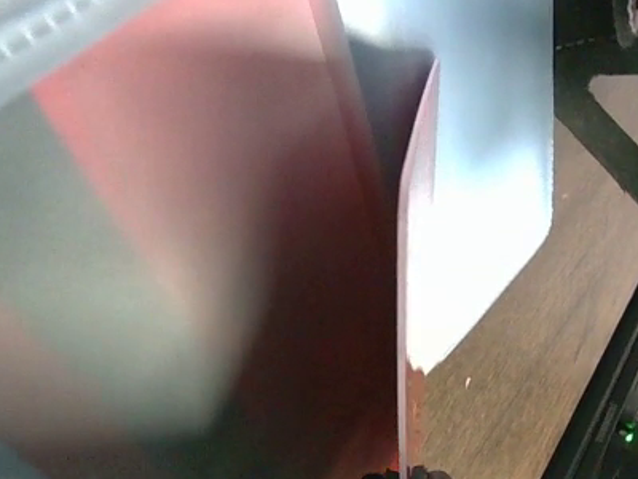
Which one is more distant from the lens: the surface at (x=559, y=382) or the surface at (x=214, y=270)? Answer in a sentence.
That's the surface at (x=559, y=382).
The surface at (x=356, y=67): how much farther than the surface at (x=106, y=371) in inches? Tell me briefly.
Roughly 0.8 inches farther from the camera.
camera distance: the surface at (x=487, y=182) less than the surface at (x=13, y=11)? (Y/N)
N
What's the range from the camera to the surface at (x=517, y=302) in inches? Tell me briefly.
Around 7.4 inches.
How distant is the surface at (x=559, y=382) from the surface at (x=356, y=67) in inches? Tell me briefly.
Straight line: 8.4 inches.
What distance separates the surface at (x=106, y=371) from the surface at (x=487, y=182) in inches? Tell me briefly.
Just about 3.5 inches.
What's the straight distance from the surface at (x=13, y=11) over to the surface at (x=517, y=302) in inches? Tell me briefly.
Around 6.3 inches.
